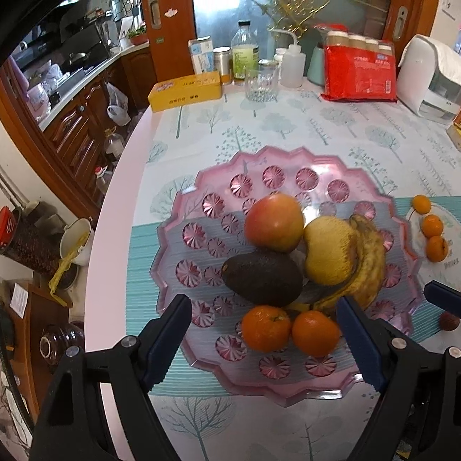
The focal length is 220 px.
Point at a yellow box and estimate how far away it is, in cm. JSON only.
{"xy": [185, 90], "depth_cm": 40.9}
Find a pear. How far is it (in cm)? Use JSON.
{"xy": [328, 252], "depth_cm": 19.7}
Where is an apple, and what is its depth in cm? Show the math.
Location: (273, 222)
Endpoints: (246, 214), (303, 228)
Apparent size = √((303 - 246)² + (228 - 214)²) = 59 px
Physical size ≈ 6.0 cm
Depth = focal length · physical size / apparent size = 220 · 6.0 / 59 = 22.4 cm
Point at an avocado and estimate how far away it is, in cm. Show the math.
Location: (263, 277)
Endpoints: (220, 272), (303, 282)
Apparent size = √((303 - 220)² + (282 - 272)²) = 84 px
Physical size ≈ 8.2 cm
Depth = focal length · physical size / apparent size = 220 · 8.2 / 84 = 21.5 cm
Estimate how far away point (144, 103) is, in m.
1.551
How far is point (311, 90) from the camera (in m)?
0.492
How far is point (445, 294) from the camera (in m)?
0.120
